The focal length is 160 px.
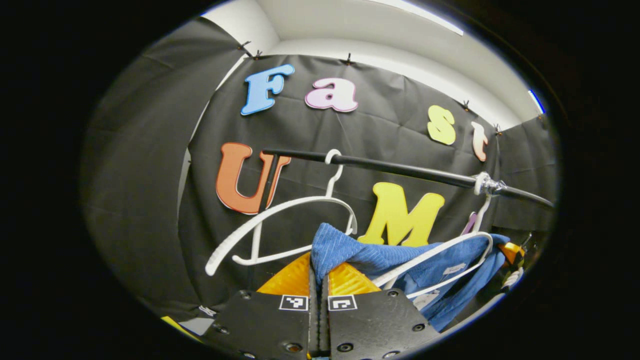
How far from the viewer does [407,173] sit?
0.181 m

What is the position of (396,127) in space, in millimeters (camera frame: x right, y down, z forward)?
(318, -265, 564)

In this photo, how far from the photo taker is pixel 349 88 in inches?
22.81

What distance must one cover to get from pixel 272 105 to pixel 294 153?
43.0 centimetres

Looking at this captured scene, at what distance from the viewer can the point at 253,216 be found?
0.558 meters

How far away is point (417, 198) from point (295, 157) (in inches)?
19.71

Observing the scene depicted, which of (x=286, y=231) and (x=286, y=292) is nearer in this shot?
(x=286, y=292)

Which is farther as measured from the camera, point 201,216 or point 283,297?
point 201,216

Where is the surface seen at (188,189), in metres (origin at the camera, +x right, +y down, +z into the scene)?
(-0.595, 0.026, 0.551)

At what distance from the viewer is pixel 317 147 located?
1.907 feet

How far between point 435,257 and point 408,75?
971mm

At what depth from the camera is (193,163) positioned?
540 millimetres

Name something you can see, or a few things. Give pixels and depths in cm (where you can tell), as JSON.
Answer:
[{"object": "blue knit garment", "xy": [395, 260], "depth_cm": 12.2}, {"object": "white hanger", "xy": [450, 245]}, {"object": "black rail", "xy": [400, 170], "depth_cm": 18.6}]

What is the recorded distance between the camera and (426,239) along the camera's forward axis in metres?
0.519

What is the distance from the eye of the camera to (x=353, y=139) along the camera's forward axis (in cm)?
57.5

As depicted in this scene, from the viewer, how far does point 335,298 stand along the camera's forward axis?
64 mm
